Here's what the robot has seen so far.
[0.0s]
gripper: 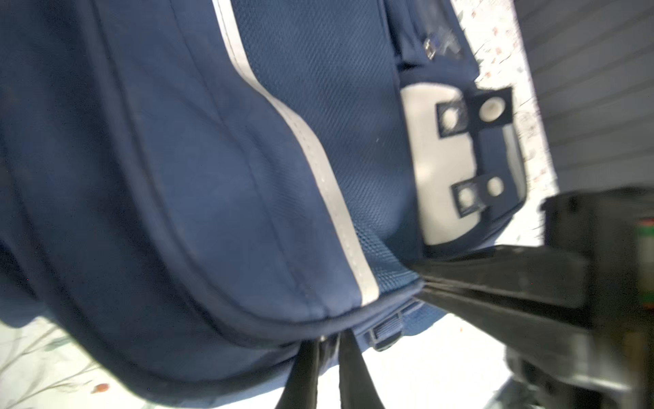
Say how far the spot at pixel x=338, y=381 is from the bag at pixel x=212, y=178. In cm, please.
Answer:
approx. 25.5 centimetres
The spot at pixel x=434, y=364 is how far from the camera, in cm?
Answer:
approx. 30.6 centimetres
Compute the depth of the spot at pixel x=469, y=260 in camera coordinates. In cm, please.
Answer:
approx. 11.4 centimetres
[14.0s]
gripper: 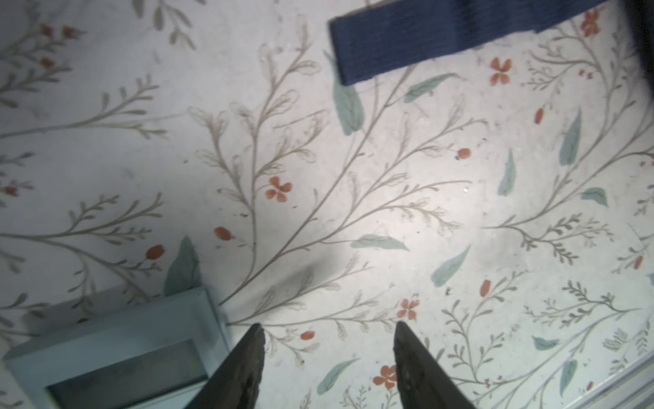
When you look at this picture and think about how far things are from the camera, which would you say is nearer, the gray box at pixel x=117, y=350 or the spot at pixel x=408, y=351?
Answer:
the spot at pixel x=408, y=351
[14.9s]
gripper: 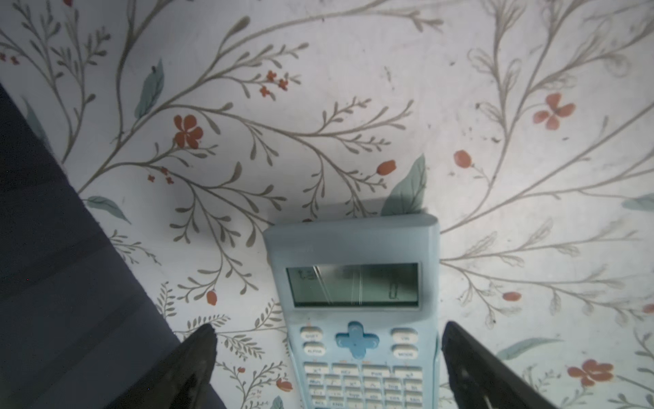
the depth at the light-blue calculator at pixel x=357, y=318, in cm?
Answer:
approx. 11.2 centimetres
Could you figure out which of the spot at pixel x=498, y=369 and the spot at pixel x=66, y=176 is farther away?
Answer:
the spot at pixel x=66, y=176
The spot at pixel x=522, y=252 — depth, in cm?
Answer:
approx. 10.5 centimetres
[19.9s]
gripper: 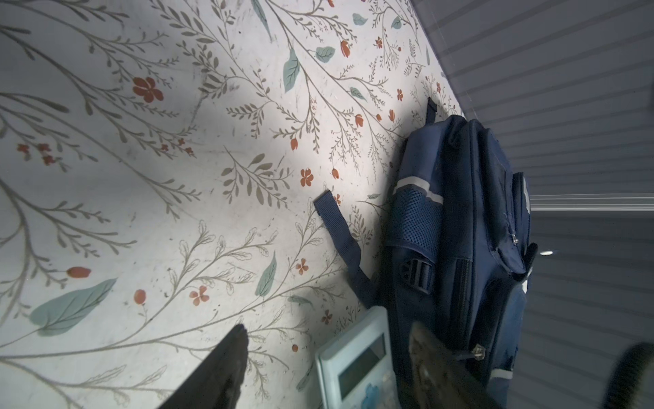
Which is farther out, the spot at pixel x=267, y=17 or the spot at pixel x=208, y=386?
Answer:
the spot at pixel x=267, y=17
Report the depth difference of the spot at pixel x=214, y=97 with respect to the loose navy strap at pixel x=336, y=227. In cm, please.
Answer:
approx. -7.8 centimetres
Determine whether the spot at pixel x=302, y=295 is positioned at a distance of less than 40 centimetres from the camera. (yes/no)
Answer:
yes
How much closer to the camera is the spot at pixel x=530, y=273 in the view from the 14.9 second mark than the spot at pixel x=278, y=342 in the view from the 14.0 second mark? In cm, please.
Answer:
2.0 centimetres
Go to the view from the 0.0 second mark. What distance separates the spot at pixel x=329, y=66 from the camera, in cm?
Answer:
approx. 13.4 centimetres
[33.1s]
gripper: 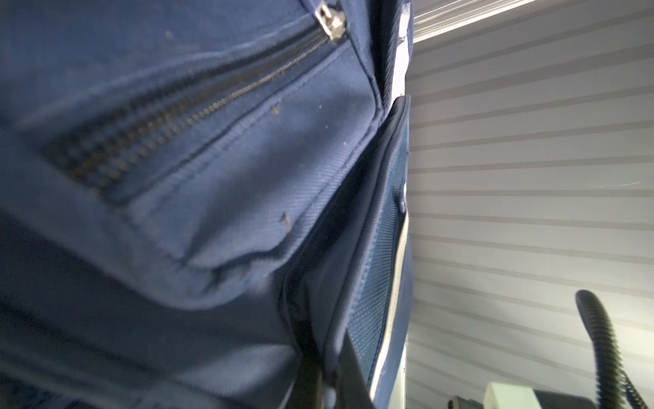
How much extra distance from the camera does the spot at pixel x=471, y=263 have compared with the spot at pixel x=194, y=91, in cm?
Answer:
approx. 51.4 centimetres
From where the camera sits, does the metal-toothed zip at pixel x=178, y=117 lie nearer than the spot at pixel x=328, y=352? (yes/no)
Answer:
yes
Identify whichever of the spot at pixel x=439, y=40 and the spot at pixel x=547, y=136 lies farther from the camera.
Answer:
the spot at pixel x=439, y=40
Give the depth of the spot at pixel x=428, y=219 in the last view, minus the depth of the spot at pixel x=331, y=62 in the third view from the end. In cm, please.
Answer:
52.7 centimetres
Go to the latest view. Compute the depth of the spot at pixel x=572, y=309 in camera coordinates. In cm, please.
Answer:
approx. 46.8 centimetres
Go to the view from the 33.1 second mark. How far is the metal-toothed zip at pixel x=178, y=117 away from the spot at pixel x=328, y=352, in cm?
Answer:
approx. 7.5 centimetres
